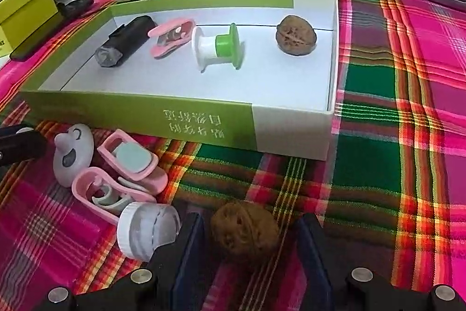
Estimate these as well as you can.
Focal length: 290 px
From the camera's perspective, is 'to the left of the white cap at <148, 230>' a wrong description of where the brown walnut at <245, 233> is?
Yes.
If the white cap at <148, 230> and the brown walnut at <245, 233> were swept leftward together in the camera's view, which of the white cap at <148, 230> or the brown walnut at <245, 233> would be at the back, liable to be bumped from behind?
The brown walnut.
